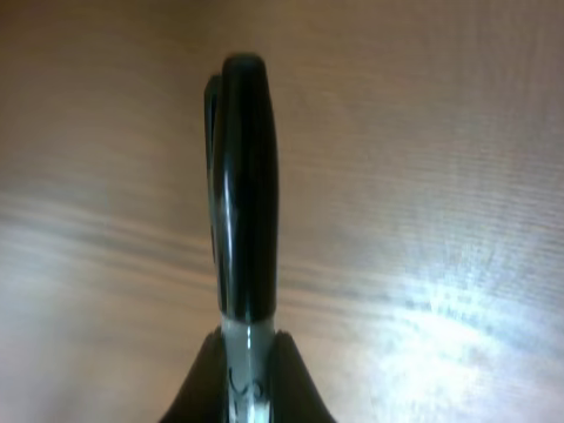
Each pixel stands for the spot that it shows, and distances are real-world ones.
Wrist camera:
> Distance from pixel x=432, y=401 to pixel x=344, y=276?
Roughly 85 mm in a straight line.
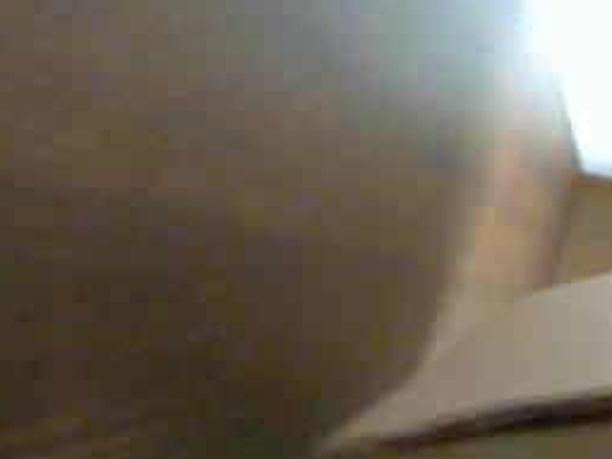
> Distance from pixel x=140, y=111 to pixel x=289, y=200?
Roughly 62 mm in a straight line.
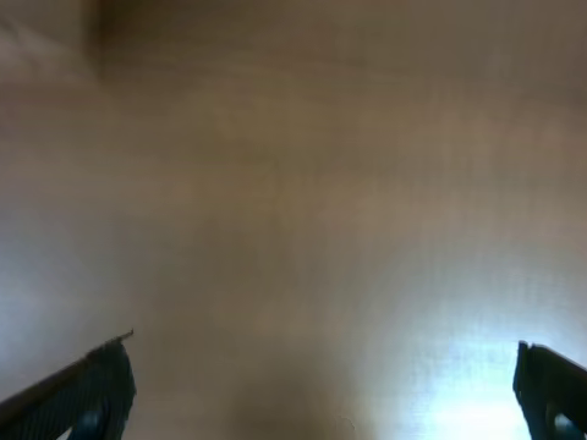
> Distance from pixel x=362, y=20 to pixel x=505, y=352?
Roughly 269 mm in a straight line.
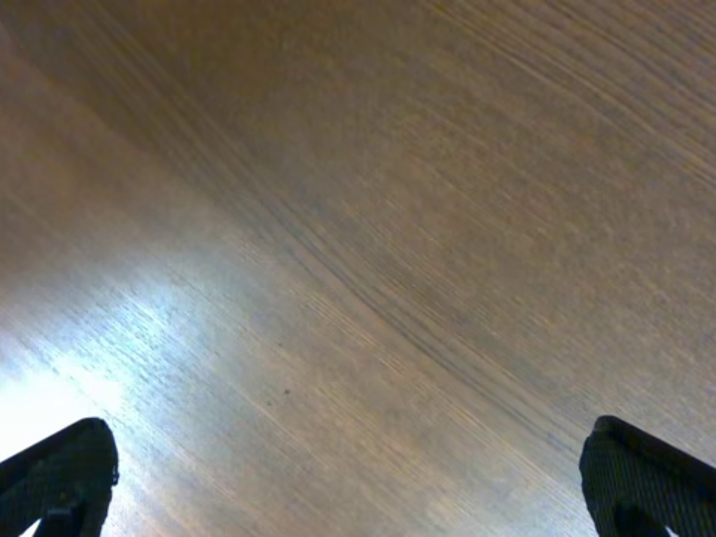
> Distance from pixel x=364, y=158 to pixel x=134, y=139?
Roughly 167 mm in a straight line.
